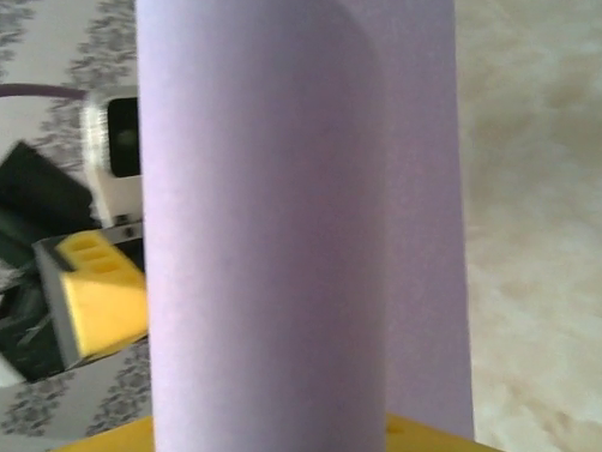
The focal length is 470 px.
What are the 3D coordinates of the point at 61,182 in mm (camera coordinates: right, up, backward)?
(-149, 27, -285)

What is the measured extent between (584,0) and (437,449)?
0.498 metres

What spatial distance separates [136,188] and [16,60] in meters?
0.487

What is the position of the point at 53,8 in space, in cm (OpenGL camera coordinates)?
(-32.3, 28.3, -60.4)

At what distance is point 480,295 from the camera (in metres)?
0.387

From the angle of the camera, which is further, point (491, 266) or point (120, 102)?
point (491, 266)

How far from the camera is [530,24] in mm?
487

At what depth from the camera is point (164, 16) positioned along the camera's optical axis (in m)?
0.053

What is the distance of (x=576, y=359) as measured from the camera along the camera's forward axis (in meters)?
0.306

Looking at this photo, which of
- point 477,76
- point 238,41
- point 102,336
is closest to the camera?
point 238,41

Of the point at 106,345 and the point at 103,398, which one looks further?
the point at 103,398

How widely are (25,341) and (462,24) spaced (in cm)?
57.3

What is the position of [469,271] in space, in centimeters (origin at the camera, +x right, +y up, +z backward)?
(14.2, -3.9, -40.7)

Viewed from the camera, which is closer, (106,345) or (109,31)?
(106,345)

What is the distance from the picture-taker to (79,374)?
73.9 centimetres

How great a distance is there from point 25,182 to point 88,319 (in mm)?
143

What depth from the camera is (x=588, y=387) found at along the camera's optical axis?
11.50 inches

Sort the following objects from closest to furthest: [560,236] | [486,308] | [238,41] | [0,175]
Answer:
1. [238,41]
2. [0,175]
3. [560,236]
4. [486,308]

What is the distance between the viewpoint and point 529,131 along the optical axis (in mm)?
426

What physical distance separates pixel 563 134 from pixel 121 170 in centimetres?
34.3

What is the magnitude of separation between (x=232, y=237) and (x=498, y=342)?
0.352 metres

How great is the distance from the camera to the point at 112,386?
2.535 feet

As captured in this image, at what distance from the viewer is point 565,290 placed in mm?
332
